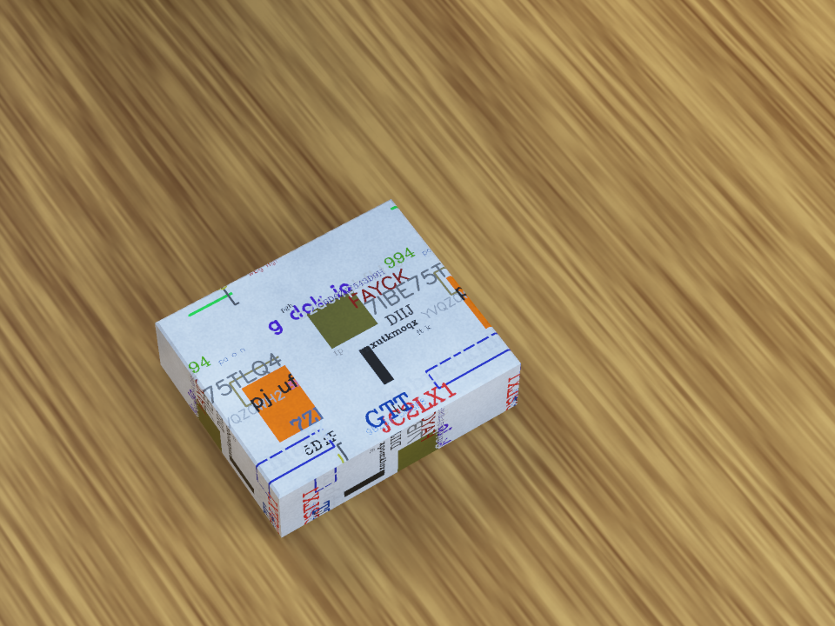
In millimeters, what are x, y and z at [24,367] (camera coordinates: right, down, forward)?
(-123, 17, 771)

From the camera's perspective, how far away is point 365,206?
80.6 cm

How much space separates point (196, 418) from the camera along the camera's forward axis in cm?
76.2

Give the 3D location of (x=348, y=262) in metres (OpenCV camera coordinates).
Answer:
(-0.021, -0.016, 0.762)

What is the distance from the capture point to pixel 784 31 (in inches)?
33.39

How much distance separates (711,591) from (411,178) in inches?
6.89

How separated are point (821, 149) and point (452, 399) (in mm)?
171

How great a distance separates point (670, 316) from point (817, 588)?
10.3cm

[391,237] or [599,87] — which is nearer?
[391,237]

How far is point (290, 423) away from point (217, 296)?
0.051m

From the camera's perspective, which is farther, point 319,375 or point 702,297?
point 702,297

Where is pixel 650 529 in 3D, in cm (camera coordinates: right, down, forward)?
(7.0, 6.6, 74.3)

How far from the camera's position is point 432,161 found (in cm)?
81.6

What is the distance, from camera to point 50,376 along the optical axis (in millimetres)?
769

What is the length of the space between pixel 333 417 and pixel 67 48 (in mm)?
188

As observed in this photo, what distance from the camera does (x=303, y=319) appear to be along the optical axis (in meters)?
0.751

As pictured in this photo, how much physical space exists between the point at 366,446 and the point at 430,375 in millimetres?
31

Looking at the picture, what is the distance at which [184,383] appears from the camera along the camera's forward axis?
29.69 inches

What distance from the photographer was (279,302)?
2.474ft

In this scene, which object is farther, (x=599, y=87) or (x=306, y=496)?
(x=599, y=87)

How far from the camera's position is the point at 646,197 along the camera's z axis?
809 mm
